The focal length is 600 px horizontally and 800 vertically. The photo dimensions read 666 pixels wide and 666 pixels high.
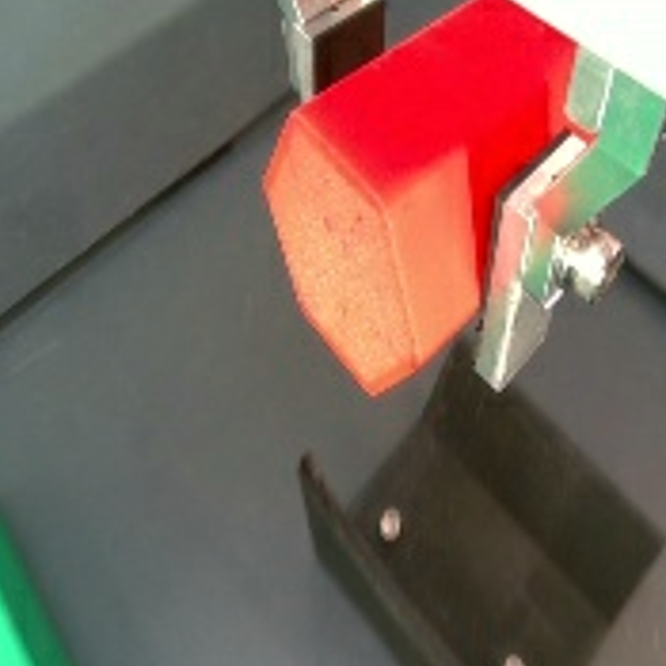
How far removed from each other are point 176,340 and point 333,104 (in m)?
0.25

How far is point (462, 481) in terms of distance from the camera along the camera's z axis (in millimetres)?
295

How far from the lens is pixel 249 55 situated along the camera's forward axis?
420 millimetres

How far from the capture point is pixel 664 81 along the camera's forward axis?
70mm

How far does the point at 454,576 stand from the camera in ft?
0.90

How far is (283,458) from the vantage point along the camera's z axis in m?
0.32

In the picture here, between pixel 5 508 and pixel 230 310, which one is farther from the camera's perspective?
pixel 230 310

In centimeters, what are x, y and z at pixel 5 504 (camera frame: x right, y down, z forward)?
(-16.8, 6.7, 31.6)

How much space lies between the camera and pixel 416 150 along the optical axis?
0.373 feet

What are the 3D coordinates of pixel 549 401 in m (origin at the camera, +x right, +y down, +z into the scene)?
(0.120, 0.028, 0.320)

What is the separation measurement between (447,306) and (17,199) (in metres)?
0.33

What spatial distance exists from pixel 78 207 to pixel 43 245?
0.086ft

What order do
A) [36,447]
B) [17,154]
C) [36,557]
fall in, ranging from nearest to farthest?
1. [36,557]
2. [36,447]
3. [17,154]

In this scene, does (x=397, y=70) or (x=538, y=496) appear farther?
(x=538, y=496)

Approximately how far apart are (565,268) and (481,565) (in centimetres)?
19.3

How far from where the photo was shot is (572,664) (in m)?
0.25

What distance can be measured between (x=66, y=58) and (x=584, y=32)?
14.29 inches

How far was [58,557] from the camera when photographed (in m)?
0.30

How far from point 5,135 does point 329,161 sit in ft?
1.03

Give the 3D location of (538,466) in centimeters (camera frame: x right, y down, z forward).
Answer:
(9.8, 4.7, 27.4)

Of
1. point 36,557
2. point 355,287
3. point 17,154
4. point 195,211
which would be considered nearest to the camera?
point 355,287

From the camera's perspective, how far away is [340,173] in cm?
11.4

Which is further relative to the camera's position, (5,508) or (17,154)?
(17,154)
